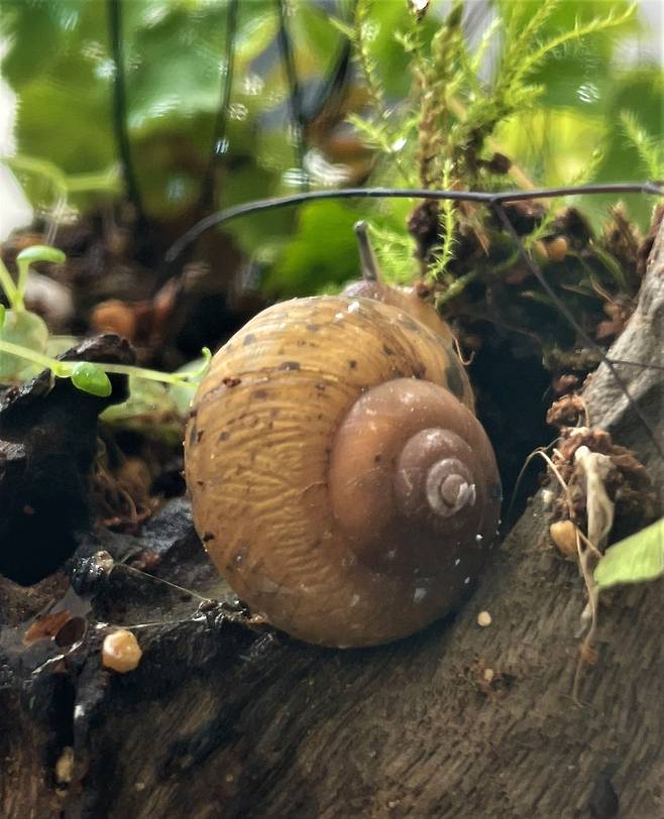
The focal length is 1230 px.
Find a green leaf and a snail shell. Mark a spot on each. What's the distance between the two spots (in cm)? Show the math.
Green leaf: pixel (41, 254), depth ≈ 8.2 cm
Snail shell: pixel (342, 472), depth ≈ 6.6 cm
Gap across the image ≈ 2.4 cm
Depth gap = 8.2 - 6.6 = 1.6 cm
Distance = sqrt(gap across the image^2 + depth gap^2) = sqrt(2.4^2 + 1.6^2) = 2.9 cm
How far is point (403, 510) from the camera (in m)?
0.065
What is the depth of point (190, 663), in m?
0.069
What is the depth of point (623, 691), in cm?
6.4
